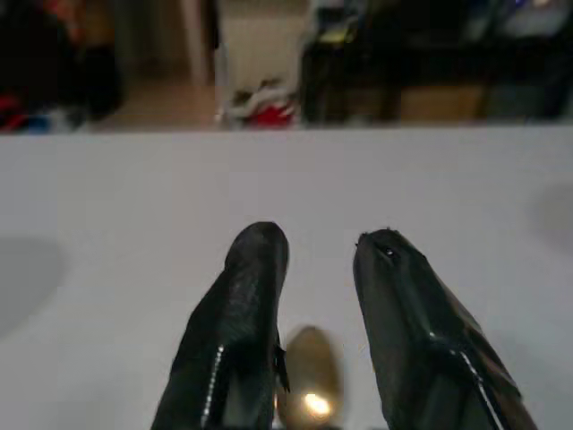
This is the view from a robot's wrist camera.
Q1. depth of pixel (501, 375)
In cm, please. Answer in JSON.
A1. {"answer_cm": 6}

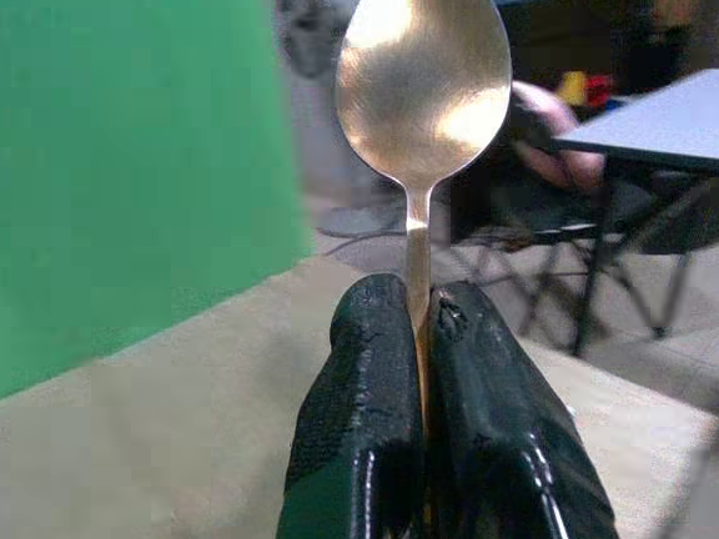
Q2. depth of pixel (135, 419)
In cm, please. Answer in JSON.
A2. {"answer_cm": 34}

